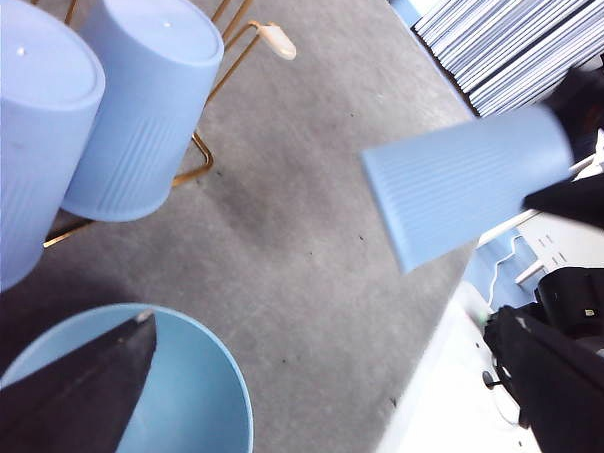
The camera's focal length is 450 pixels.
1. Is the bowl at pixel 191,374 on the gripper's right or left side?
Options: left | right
left
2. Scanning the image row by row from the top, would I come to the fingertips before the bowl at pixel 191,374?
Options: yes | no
yes
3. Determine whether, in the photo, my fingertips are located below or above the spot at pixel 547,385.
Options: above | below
above
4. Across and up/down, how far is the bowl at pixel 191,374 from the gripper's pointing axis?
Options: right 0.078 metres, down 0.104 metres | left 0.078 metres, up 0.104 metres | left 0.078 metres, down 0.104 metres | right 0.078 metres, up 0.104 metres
left 0.078 metres, down 0.104 metres
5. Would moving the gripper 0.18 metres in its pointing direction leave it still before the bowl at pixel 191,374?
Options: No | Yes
No
